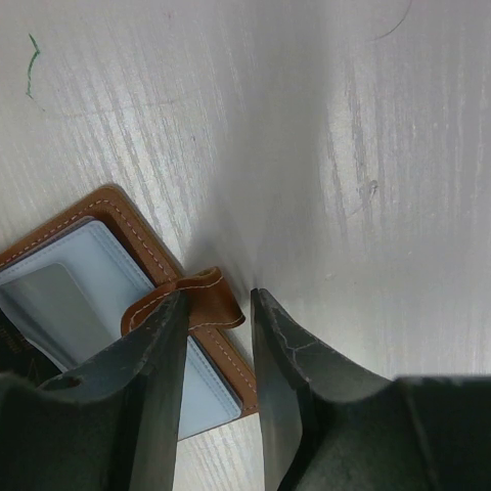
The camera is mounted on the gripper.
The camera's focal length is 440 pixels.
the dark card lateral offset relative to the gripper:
77 millimetres to the left
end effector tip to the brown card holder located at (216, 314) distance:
7 millimetres
